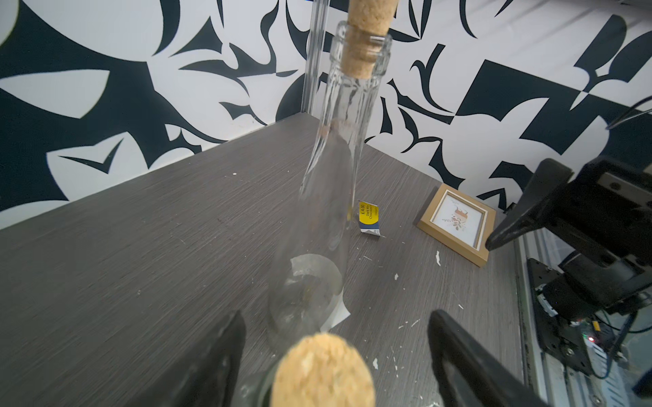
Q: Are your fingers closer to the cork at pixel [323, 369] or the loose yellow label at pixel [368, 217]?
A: the cork
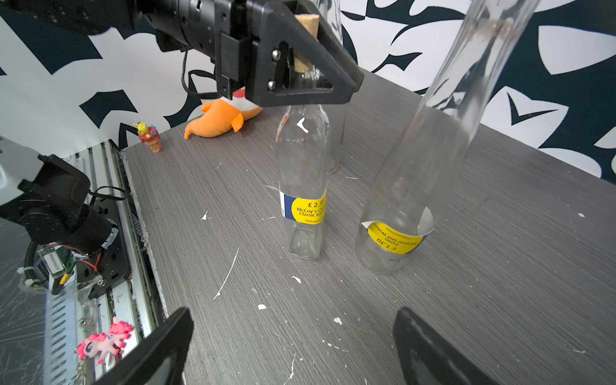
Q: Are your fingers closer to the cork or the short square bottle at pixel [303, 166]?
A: the short square bottle
